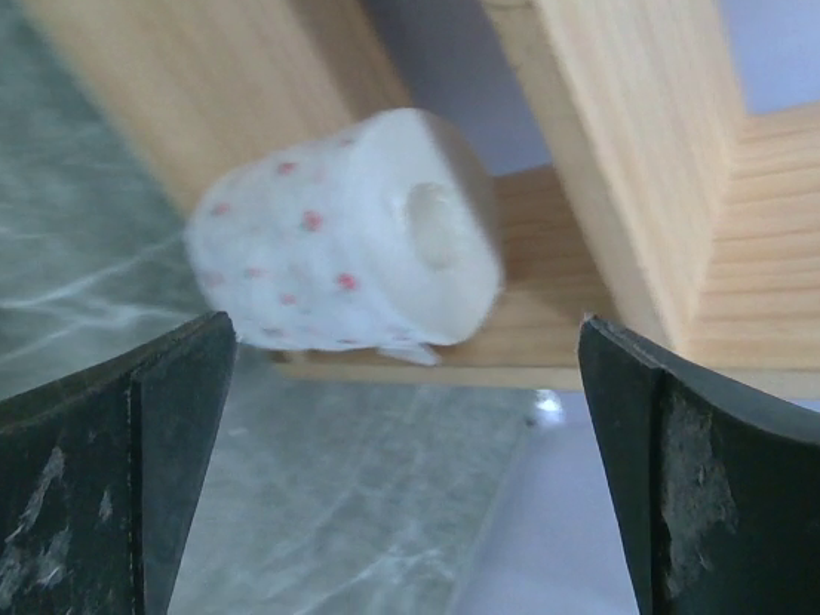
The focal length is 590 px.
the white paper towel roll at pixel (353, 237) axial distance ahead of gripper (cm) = 7.5
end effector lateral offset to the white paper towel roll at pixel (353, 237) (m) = left: 0.028
